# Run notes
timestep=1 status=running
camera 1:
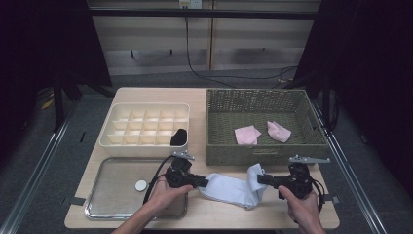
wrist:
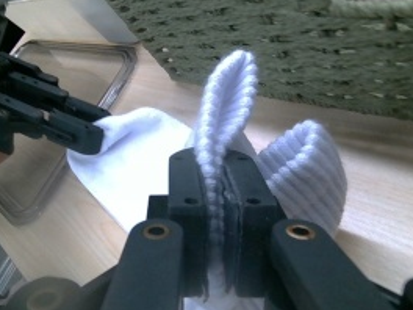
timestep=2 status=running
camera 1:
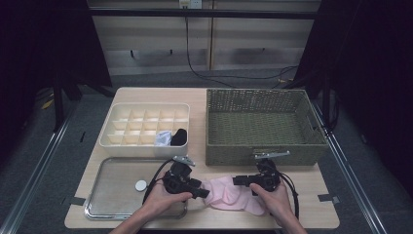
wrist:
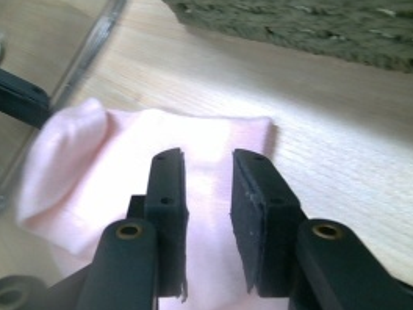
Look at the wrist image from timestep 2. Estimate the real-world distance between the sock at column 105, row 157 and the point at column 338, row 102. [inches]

4.6

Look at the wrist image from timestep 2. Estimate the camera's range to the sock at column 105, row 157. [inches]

7.0

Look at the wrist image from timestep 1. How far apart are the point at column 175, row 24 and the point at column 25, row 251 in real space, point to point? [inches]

8.7

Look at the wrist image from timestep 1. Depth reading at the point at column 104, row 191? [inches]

9.4

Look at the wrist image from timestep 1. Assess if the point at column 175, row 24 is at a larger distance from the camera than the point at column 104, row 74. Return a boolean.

False

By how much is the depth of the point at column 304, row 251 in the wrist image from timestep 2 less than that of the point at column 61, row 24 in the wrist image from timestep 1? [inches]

12.3

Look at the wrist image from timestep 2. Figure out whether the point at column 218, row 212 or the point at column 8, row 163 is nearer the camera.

point at column 218, row 212

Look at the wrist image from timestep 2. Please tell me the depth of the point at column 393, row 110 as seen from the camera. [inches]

4.8

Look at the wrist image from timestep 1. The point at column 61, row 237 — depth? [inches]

10.3

